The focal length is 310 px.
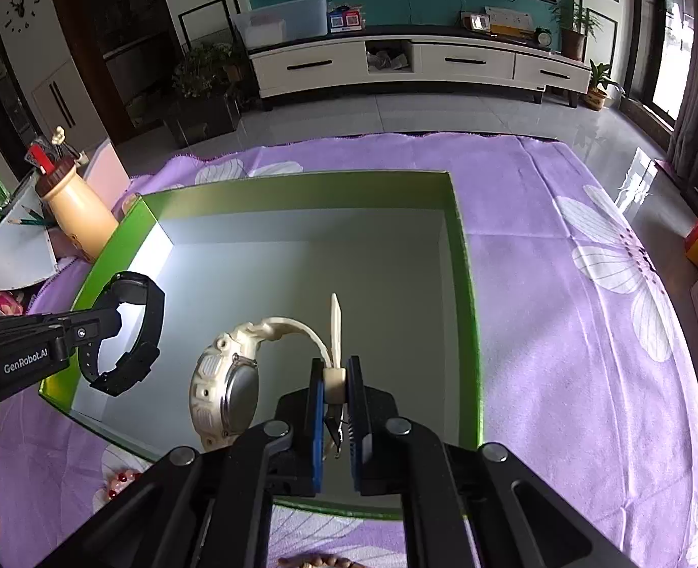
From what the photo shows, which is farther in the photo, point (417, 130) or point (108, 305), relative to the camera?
point (417, 130)

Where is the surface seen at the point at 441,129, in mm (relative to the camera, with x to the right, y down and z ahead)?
(423, -696, 1246)

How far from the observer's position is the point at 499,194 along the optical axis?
0.966 feet

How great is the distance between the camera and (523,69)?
1.26 m

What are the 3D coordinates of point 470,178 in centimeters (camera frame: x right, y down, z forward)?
(13.5, -11.6, 31.3)

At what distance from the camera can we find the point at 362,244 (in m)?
0.27

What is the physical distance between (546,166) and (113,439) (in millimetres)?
494

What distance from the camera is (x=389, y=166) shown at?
338 mm

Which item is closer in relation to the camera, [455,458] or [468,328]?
[455,458]

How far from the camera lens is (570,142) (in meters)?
1.18

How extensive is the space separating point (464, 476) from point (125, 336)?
284mm

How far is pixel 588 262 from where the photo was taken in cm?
23.0

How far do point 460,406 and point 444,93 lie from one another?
185.8cm

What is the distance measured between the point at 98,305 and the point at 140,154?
2.08 meters

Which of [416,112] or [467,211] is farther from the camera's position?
[416,112]

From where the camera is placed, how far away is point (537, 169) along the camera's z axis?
12.53 inches

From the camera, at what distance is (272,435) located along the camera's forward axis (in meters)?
0.07
